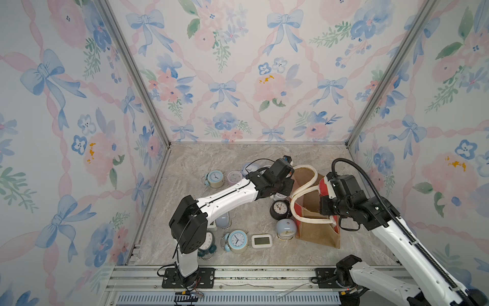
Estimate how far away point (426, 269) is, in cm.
40.4
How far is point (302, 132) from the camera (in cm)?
121.8
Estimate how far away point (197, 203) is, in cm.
48.2
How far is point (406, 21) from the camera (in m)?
0.762
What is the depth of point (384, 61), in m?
0.874
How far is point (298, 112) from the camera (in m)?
1.106
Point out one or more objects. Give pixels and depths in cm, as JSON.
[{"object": "aluminium front rail frame", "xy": [235, 280], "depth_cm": 76.4}]
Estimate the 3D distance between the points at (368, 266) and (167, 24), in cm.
116.8
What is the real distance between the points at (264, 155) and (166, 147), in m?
0.647
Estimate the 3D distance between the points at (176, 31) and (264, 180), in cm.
72.6
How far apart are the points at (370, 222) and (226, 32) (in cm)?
86.6
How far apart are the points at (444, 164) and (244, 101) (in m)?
0.868
